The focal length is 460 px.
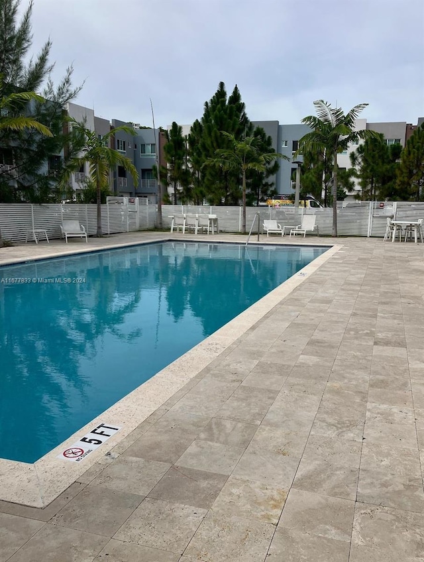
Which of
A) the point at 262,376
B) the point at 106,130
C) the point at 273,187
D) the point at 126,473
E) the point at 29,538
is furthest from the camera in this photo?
the point at 106,130

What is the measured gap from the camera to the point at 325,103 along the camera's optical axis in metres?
17.8

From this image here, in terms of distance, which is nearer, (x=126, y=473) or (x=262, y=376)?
(x=126, y=473)

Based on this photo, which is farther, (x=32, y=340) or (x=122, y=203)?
(x=122, y=203)

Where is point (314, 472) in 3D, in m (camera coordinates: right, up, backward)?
(0.53, -0.99, -2.38)

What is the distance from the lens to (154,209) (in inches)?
874

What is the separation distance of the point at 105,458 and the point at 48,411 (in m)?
1.43

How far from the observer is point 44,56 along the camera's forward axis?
1536cm

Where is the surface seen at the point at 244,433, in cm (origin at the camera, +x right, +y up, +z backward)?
(19, -93, -280)

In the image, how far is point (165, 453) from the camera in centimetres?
256

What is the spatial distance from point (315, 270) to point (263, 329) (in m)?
4.75

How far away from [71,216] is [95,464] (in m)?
15.1

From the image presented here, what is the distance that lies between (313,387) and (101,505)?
6.26ft

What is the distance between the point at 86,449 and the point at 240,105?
21.2 metres

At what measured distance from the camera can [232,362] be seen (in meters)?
4.10

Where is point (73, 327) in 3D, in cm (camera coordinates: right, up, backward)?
(-186, -62, -618)

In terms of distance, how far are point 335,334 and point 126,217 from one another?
16250 millimetres

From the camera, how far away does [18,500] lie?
7.09 ft

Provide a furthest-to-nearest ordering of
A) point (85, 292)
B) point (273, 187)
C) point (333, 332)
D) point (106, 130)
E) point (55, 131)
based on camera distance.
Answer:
1. point (106, 130)
2. point (273, 187)
3. point (55, 131)
4. point (85, 292)
5. point (333, 332)

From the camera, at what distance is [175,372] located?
3910 mm

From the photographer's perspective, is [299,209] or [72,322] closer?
[72,322]

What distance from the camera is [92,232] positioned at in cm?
1792

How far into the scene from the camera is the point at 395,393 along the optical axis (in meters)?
3.40
